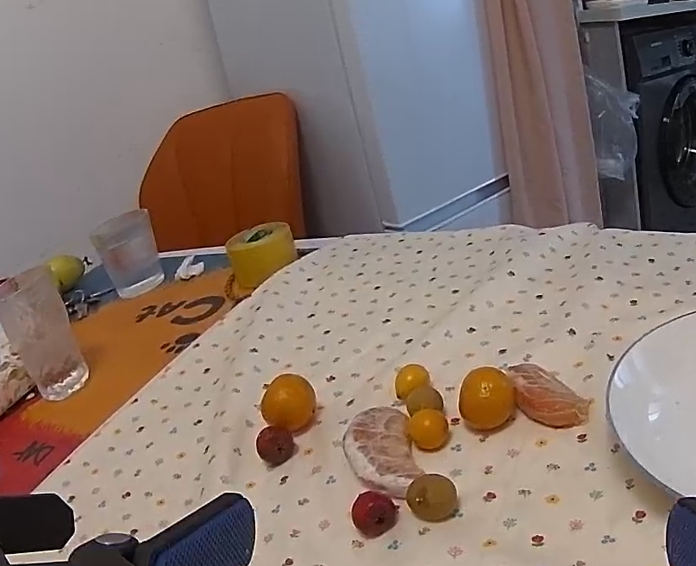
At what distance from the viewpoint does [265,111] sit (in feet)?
4.354

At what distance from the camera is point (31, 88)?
49.78 inches

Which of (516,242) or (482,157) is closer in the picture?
(516,242)

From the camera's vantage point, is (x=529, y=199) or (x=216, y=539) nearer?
(x=216, y=539)

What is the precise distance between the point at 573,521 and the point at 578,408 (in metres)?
0.087

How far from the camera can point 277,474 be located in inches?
16.49

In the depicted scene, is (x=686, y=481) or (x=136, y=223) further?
(x=136, y=223)

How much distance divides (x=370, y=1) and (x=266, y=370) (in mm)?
824

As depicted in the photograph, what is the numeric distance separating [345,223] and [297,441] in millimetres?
935

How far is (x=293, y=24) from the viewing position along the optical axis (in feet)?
4.032

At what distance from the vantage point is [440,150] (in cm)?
127.1

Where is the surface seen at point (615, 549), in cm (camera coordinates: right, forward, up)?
(13.2, 28.4, -13.4)

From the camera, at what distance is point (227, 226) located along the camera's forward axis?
1388 mm

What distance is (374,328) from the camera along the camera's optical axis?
570mm

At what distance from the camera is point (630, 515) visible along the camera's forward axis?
0.297 meters

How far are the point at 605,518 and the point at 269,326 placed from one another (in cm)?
37.1

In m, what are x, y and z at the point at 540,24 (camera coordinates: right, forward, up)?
(0.394, 1.274, 0.570)

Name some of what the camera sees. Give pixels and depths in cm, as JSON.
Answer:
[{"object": "white plate", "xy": [664, 347], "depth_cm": 37.7}, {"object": "peeled orange wedge", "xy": [552, 403], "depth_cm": 38.2}, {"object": "flowered cloth", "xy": [526, 295], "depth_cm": 55.5}]
